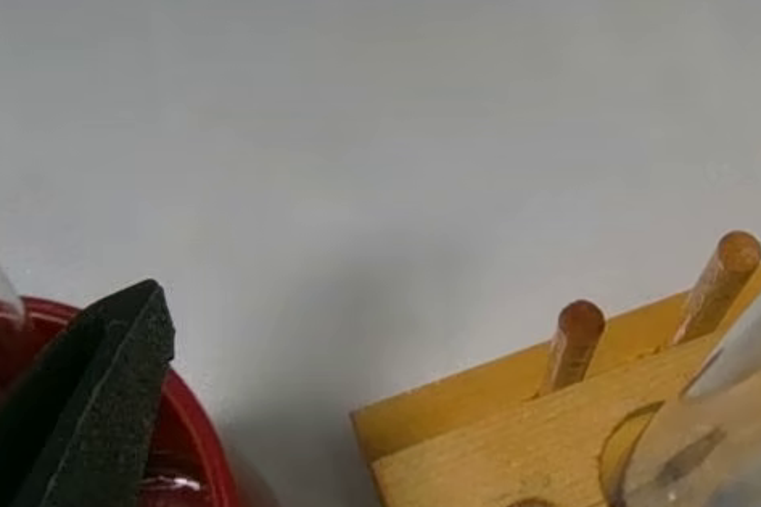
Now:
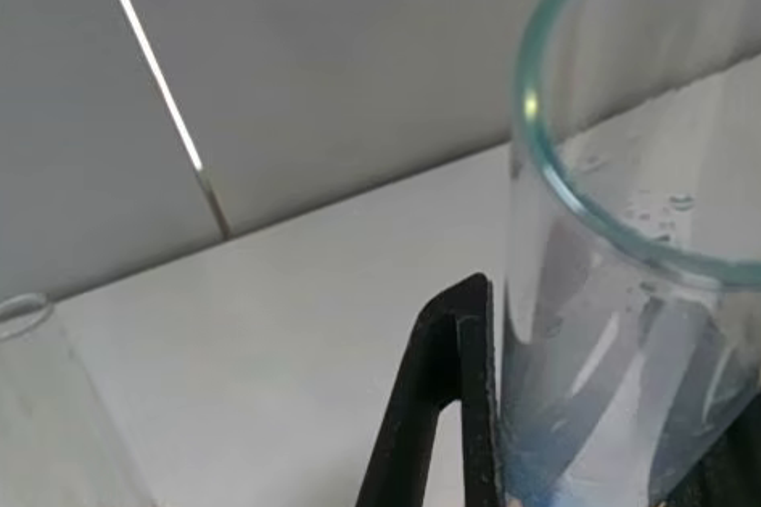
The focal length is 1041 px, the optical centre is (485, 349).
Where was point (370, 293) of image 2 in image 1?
[389, 0]
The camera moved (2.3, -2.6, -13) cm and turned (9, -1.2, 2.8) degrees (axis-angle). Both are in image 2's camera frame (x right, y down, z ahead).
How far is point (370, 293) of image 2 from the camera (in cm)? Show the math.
Match in image 1: (389, 0)
Lens distortion: small
Corrected for the turn = (389, 0) rotated by (-9, 1.2, -2.8) degrees = (402, 179)
Disparity in y = 179 - 293 = -114 px
Pixels from centre = 179 - 349 = -170 px
Depth = (focal length * move down - pixels from centre * move ahead) / disparity = (1041 * (-2.6) - (-170) * (-13)) / (-114) = (-2706.6 - 2210) / (-114) = -4916.6 / (-114) = 43.1 cm
